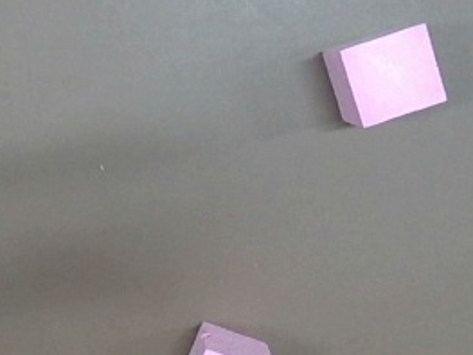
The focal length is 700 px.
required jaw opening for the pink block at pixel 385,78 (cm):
7.2
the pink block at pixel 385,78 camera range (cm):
49.5
